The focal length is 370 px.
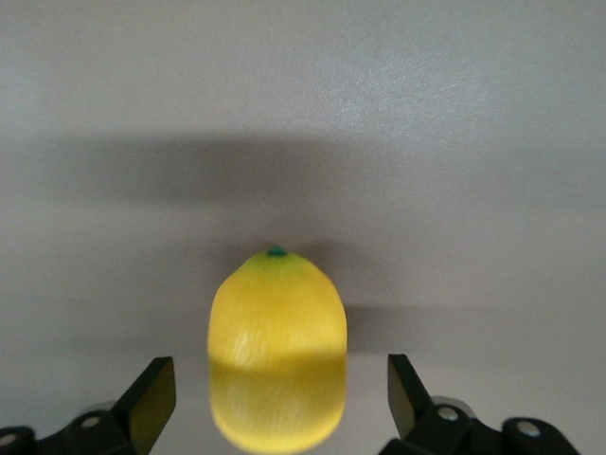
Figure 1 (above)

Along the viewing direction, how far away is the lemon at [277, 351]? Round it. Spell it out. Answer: thirteen centimetres
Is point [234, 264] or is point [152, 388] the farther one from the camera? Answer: point [234, 264]
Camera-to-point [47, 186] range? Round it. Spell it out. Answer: seventeen centimetres
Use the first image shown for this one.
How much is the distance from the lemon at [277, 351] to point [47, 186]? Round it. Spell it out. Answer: thirteen centimetres
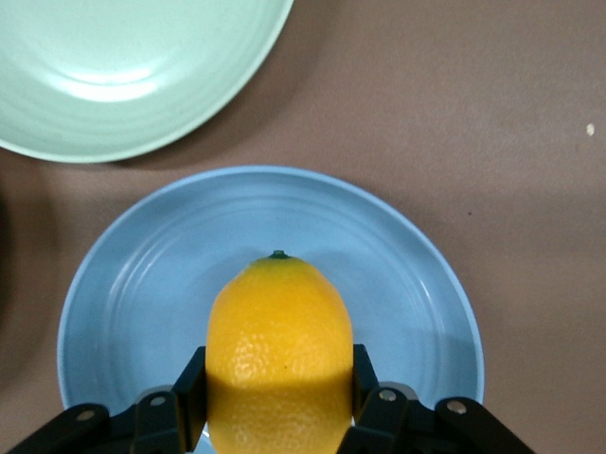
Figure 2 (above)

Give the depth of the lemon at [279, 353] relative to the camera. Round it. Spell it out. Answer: twelve centimetres
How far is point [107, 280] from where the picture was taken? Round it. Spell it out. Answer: eighteen centimetres
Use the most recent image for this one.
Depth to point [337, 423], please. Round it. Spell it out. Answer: thirteen centimetres
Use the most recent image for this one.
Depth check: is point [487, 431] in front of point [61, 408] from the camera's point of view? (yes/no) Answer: yes
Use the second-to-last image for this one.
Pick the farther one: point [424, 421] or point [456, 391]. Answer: point [456, 391]
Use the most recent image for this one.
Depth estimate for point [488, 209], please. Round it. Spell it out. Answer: eighteen centimetres
